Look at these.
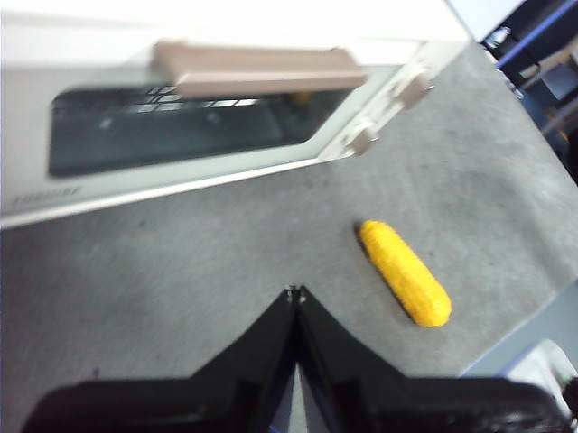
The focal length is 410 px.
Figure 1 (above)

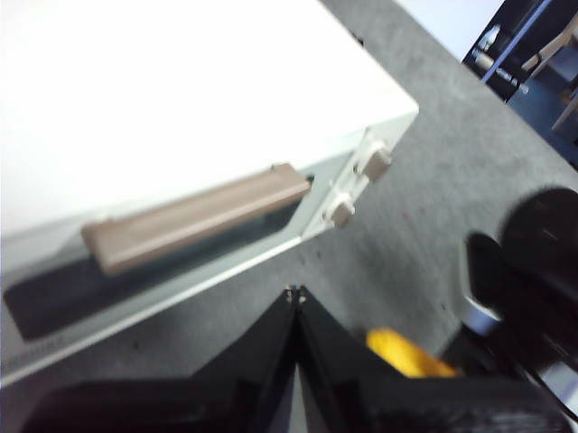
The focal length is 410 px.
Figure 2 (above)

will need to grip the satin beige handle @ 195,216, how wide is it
Maybe 2.6 centimeters.
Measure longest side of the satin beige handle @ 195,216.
Around 13.4 centimeters long.
